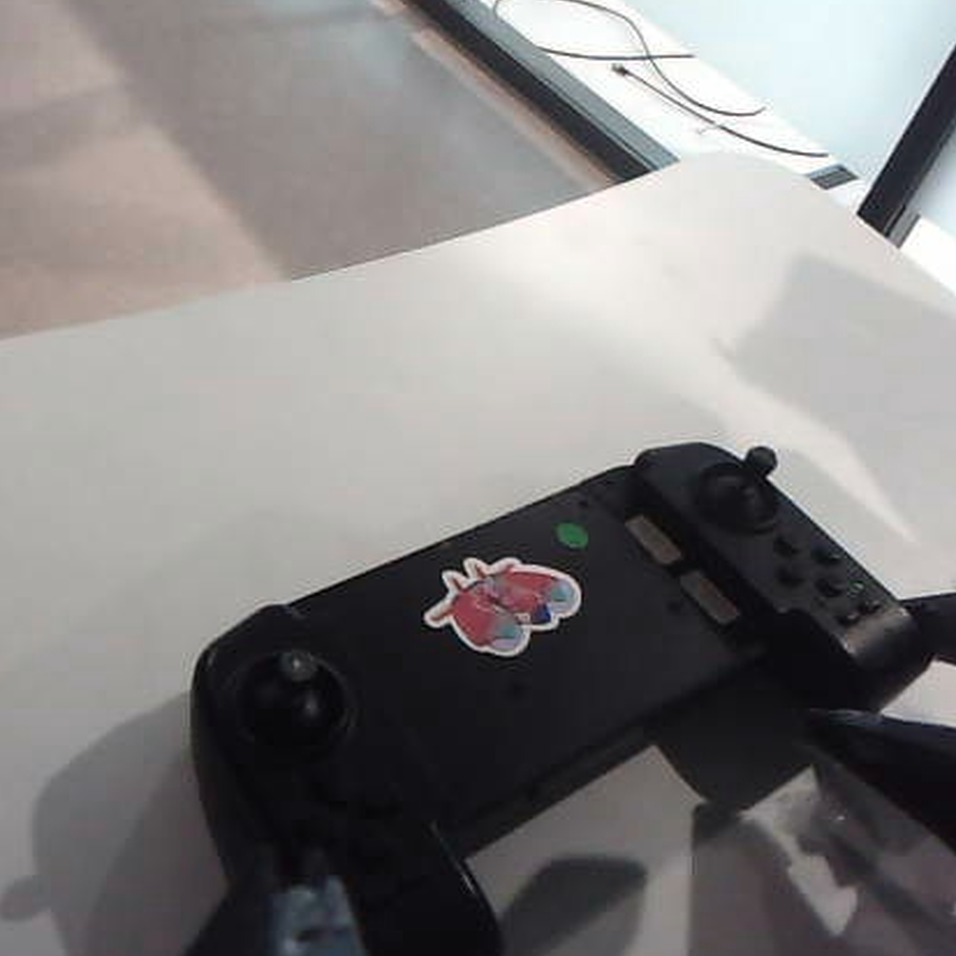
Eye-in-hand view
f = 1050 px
| forward fingertip travel left to the red sticker | 7.6 inches |
| claw tip to the thumbstick at (290, 697) distance | 6.8 inches |
| the red sticker horizontal side vs hand | right |
